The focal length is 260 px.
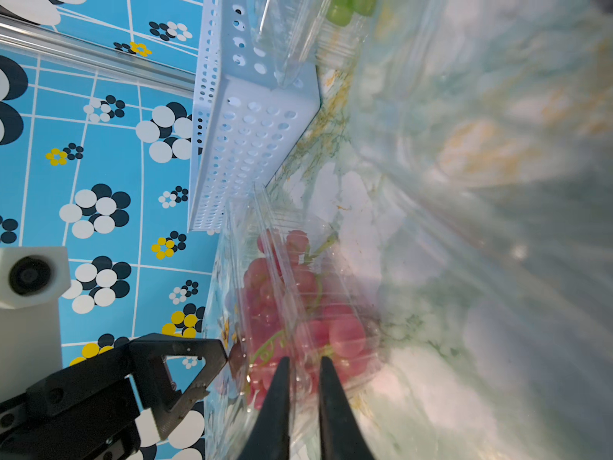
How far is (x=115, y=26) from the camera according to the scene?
0.445 m

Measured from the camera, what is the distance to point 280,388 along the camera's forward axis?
7.5cm

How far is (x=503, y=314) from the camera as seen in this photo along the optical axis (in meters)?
0.092

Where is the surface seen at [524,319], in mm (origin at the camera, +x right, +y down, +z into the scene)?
(71, 27, 87)

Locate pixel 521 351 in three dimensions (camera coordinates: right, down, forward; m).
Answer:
(0.070, 0.037, 0.087)

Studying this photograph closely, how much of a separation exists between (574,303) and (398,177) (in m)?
0.080

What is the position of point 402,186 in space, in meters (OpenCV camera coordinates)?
(0.049, -0.021, 0.132)

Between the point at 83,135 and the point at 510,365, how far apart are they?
2.316 feet

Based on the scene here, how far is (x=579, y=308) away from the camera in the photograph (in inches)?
2.98

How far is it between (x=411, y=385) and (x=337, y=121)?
15.8cm

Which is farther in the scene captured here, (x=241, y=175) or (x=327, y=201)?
(x=241, y=175)

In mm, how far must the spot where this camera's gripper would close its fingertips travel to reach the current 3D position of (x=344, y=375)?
51

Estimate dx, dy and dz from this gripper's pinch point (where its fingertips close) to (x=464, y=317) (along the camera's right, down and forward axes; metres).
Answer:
(0.064, -0.017, 0.007)

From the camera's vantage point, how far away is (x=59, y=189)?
489 mm

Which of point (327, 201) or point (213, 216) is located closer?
point (327, 201)

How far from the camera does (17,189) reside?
460 millimetres

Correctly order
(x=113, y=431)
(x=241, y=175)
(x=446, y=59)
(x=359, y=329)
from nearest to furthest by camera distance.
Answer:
(x=446, y=59) < (x=359, y=329) < (x=113, y=431) < (x=241, y=175)

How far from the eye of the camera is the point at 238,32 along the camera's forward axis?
0.175 m

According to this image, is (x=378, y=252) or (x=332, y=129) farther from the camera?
(x=332, y=129)

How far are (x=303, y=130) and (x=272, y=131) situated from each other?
2.8cm

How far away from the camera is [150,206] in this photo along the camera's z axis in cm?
56.3

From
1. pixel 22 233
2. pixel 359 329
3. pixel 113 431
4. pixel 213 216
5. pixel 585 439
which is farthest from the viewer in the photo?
pixel 22 233

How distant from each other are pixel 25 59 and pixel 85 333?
0.501 meters

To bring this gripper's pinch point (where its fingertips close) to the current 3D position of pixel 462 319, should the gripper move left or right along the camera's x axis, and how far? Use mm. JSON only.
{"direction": "right", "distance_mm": 64}

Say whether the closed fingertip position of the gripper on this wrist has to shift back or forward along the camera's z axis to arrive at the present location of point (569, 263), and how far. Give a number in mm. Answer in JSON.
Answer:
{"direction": "back", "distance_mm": 18}

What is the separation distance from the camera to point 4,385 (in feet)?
0.445

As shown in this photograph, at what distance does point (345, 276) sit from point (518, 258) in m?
0.095
